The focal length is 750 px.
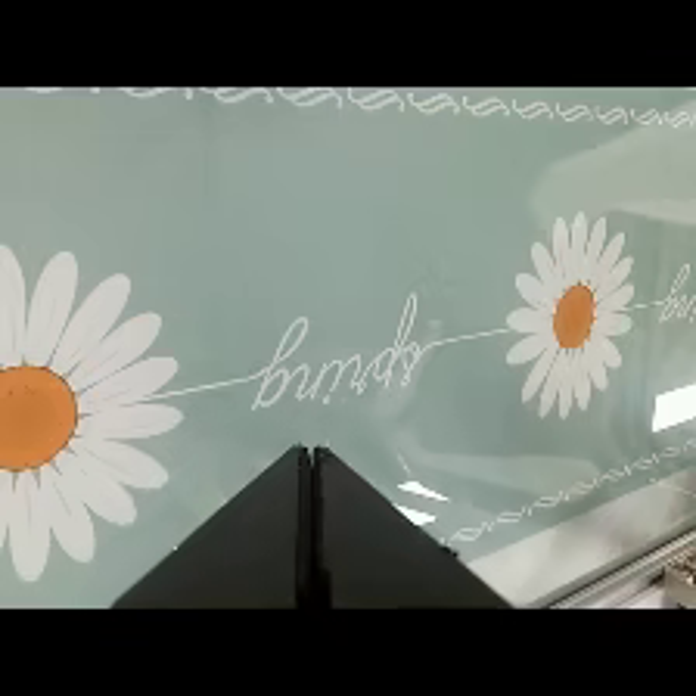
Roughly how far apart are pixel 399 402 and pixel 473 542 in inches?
4.33

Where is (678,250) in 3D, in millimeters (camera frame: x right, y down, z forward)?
(235, -73, 494)

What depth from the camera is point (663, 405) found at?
52.0cm

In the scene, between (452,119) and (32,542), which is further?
(452,119)

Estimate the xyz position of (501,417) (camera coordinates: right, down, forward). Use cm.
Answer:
(9.9, 3.2, 41.8)

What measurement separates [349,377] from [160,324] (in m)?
0.099

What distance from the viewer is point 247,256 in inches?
11.94

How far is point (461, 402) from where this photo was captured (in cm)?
39.5

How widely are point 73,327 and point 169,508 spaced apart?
0.085 meters

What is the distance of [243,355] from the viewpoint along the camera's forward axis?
31.1 centimetres

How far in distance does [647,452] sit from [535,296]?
17.9 cm

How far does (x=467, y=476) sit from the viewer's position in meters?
0.410

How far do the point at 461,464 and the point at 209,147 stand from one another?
21.7 cm

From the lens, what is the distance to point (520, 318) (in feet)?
1.350

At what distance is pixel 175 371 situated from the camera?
0.294m

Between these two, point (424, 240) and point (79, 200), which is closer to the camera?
point (79, 200)

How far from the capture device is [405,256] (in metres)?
0.353

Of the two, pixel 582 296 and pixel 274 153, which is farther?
pixel 582 296

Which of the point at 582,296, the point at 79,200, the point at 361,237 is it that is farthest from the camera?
the point at 582,296

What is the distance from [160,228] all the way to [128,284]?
0.95 inches

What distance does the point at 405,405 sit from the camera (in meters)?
0.372

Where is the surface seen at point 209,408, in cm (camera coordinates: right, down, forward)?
(-4.7, 2.0, 30.6)

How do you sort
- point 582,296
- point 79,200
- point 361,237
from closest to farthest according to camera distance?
point 79,200 < point 361,237 < point 582,296
